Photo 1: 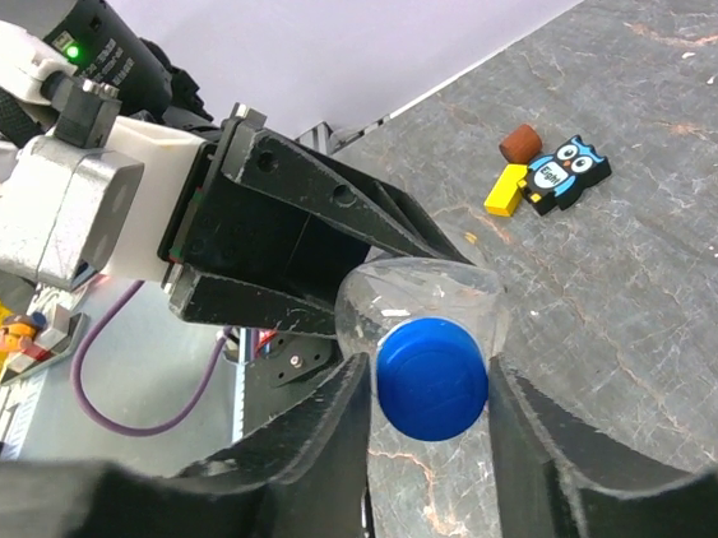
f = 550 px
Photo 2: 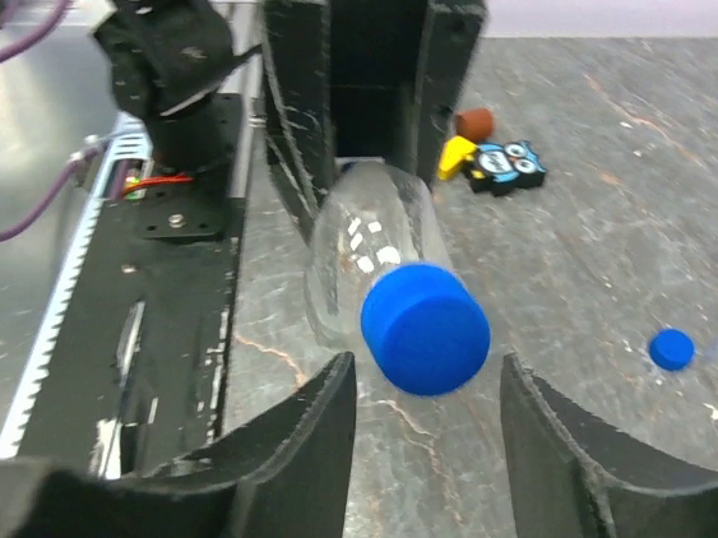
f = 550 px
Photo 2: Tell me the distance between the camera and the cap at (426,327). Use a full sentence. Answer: Relative to the camera, the cap at (426,327) sits at a depth of 0.133 m.
